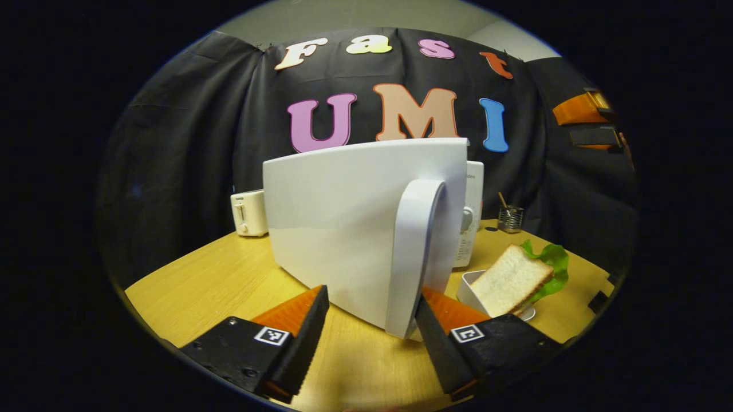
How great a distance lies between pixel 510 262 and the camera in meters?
0.195

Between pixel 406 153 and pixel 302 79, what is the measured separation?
85.7 centimetres

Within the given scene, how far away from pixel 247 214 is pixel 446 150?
582mm

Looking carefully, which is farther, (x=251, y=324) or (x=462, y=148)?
(x=462, y=148)

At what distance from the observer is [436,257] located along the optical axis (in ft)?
0.382

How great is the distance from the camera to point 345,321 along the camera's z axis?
0.191 metres

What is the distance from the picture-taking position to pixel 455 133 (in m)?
0.582

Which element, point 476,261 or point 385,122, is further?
point 385,122

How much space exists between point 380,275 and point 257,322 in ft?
0.338

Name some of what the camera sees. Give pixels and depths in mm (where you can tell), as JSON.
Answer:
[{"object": "door handle", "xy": [413, 257], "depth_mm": 95}, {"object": "wooden table", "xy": [217, 280], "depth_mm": 241}, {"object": "white toaster", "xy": [249, 213], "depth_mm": 496}, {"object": "small white dish", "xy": [467, 289], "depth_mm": 207}, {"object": "small wire holder", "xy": [508, 218]}, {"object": "white microwave door", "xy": [349, 223], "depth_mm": 154}]

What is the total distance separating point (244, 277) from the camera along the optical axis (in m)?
0.274

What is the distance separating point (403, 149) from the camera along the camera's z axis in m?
0.113

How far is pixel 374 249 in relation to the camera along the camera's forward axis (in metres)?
0.141

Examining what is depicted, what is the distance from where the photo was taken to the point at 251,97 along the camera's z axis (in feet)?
2.077

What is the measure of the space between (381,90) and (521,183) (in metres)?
0.772

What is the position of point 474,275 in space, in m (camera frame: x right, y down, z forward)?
(0.183, 0.126, 0.249)

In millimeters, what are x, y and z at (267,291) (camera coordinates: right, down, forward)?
(-162, 154, 243)
